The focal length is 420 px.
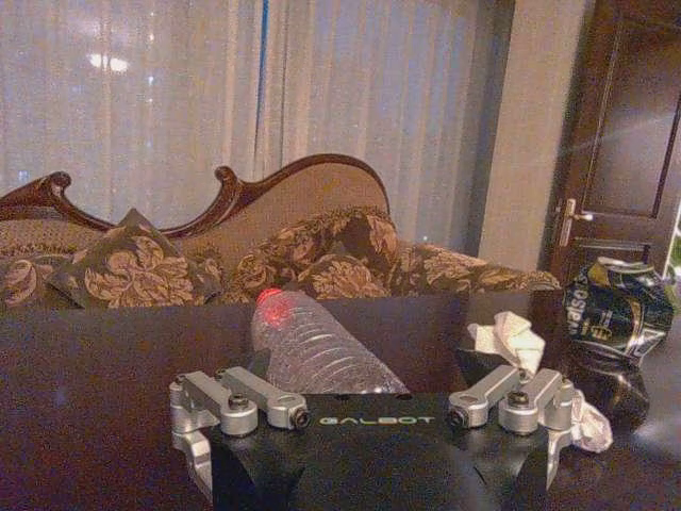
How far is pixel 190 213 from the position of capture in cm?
225.5

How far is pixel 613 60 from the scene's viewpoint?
2.04 metres

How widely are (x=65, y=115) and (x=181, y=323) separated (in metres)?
1.98

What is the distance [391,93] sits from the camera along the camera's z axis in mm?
2710

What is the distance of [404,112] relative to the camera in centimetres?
278.3

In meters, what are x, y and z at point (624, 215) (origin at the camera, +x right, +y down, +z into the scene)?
(1.516, -0.244, 2.234)

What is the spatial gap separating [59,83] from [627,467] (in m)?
2.35

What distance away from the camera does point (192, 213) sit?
225.8 cm

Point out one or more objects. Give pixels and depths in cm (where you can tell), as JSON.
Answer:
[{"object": "bottle", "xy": [319, 345]}, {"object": "can", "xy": [616, 309], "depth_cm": 45.6}]

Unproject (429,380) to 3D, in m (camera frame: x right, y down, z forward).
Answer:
(0.076, 0.104, 0.362)

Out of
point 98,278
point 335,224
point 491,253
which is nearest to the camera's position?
point 98,278

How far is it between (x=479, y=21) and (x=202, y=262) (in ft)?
8.72

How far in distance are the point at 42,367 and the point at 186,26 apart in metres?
2.21

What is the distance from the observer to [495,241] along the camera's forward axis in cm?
254.3

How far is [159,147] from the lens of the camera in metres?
2.12

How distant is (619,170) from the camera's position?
217.9 centimetres

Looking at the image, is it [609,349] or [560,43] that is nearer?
[609,349]

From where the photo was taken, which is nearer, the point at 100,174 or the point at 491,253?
the point at 100,174
